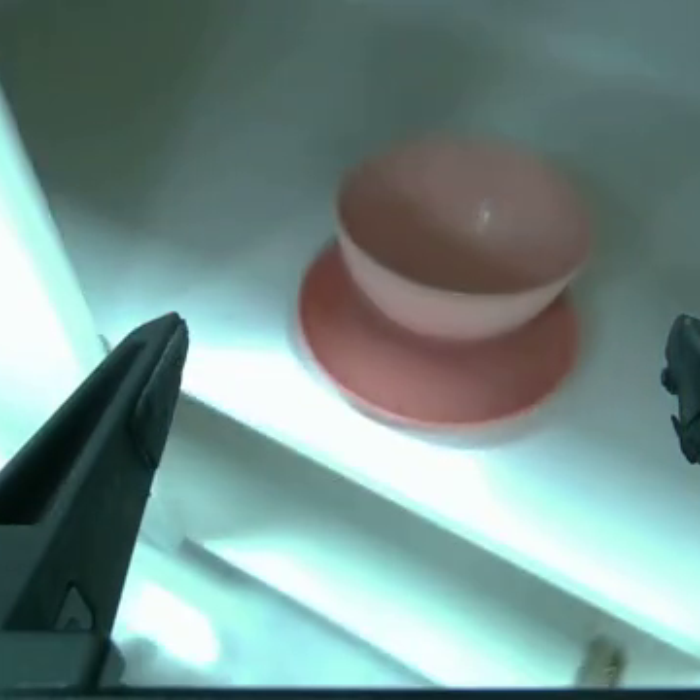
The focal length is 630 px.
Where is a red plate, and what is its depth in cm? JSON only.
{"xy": [426, 382], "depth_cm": 32.0}
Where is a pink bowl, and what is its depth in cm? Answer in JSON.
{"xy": [461, 216], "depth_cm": 37.5}
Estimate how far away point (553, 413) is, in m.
0.33
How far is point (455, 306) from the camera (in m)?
0.30
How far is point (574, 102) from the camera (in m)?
0.49
